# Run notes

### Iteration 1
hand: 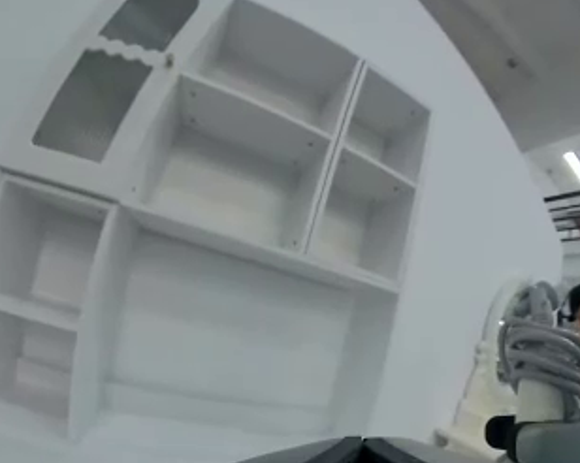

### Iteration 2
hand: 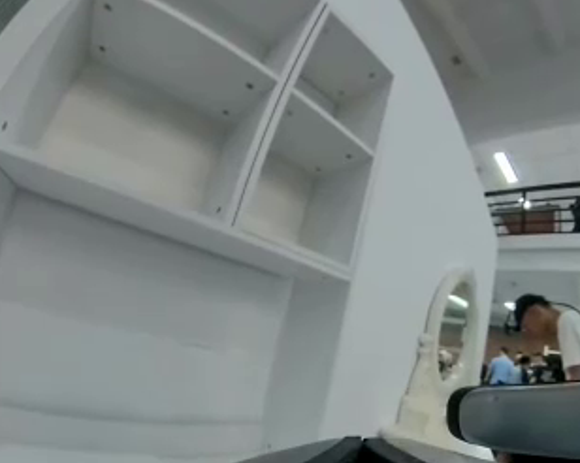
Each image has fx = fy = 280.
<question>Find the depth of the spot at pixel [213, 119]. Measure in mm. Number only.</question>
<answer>727</answer>
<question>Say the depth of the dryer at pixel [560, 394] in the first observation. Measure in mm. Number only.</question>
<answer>101</answer>
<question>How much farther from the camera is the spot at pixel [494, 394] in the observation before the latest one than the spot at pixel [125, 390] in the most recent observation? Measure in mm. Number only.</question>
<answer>473</answer>
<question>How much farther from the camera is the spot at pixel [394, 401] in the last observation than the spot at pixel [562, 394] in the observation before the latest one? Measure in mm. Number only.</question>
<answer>907</answer>
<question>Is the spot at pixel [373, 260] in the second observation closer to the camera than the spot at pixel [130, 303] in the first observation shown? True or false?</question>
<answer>false</answer>
